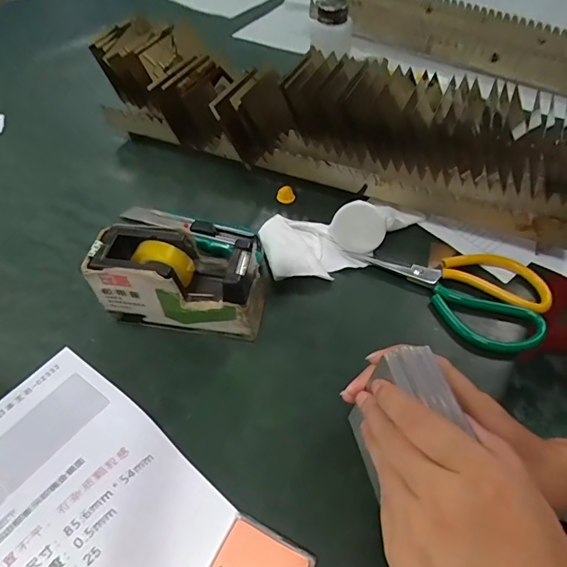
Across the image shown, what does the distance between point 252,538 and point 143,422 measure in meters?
0.116

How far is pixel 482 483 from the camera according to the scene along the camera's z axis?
0.646ft

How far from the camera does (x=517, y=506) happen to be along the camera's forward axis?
0.623 feet

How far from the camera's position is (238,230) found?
445 millimetres

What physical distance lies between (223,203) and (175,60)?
0.375 m

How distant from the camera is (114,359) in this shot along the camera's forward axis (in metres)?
0.376

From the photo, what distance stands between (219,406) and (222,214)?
227 mm

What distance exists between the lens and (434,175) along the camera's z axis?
46.0 centimetres

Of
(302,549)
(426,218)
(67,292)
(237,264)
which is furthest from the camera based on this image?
(426,218)

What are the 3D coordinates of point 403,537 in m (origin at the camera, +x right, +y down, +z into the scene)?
(0.056, 0.120, 0.207)

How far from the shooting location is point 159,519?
0.293m

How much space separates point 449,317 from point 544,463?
0.148 meters

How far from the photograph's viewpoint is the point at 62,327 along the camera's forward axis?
40.2 centimetres

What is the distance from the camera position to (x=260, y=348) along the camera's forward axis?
1.267ft

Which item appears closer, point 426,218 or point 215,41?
point 426,218

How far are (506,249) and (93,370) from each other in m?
0.418

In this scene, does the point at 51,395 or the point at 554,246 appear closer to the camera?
the point at 51,395

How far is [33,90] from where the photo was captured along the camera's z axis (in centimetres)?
65.0

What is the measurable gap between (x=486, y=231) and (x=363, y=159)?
15.1cm

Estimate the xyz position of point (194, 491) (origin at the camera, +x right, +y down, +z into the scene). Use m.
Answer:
(-0.063, 0.147, 0.310)

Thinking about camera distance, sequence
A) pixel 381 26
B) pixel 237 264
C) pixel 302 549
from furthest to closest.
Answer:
pixel 381 26 > pixel 237 264 > pixel 302 549

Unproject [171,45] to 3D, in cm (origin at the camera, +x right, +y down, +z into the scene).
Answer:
(-18.3, -39.1, 72.2)

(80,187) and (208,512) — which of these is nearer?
(208,512)
